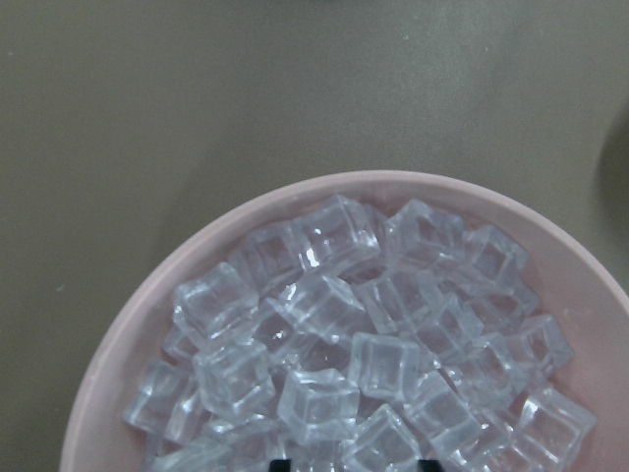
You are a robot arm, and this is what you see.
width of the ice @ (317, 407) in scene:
3.0 centimetres.
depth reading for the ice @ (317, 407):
16.5 centimetres.
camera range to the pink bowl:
17.4 centimetres.
